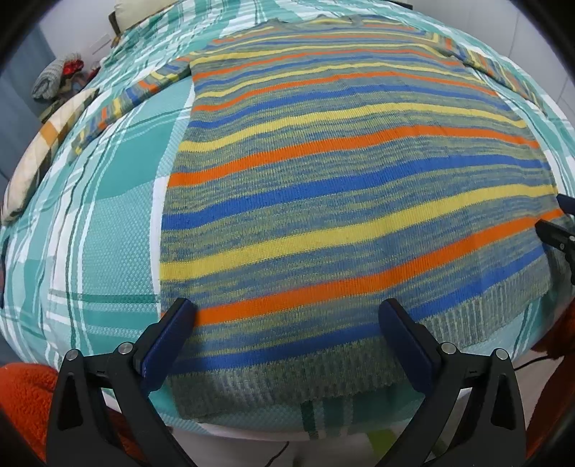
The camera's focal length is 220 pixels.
Looking through the camera, the knitted sweater seen at 341,180 is about 11 cm away.
Point 471,215 has a depth from the camera of 9 cm.
The actual distance between point 417,206 and the knitted sweater seen at 341,180 is close to 4 cm.
Point 102,317 appears at a camera distance of 9 cm.
From the look of it, point 217,273 is 10 cm from the camera.
The distance from the camera to point 352,200 comes out to 10 cm.
